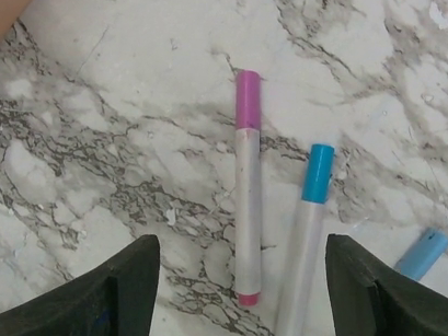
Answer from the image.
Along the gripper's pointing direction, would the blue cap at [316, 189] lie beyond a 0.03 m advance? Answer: yes
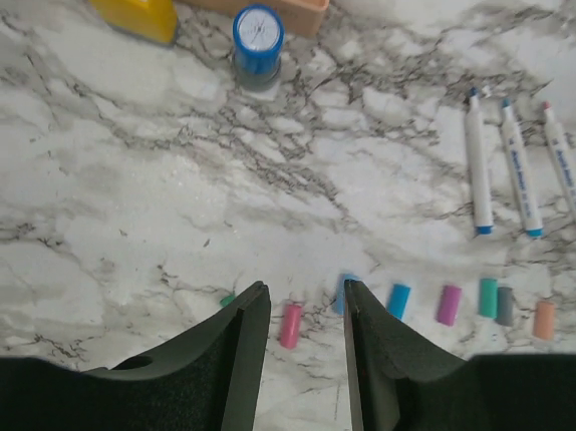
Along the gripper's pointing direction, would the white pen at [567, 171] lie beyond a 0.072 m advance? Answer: yes
